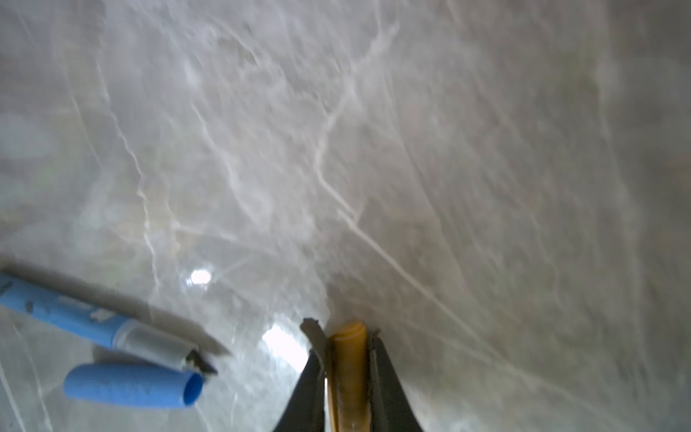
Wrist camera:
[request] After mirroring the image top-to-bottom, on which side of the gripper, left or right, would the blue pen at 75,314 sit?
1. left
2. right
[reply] 1.
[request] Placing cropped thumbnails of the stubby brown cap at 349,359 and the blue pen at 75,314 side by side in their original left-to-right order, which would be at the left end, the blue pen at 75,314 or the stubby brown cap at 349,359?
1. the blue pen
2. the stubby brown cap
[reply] 1.
